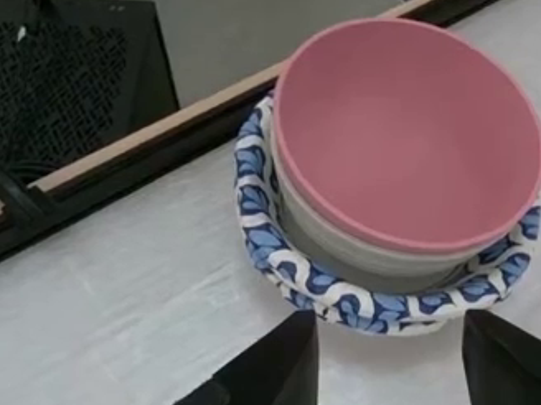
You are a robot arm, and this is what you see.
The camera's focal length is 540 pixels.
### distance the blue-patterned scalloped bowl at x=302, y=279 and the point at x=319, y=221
~3.2 cm

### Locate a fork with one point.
This image doesn't seem to have a fork in it.

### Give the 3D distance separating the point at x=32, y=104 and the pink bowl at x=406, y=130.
~59.8 cm

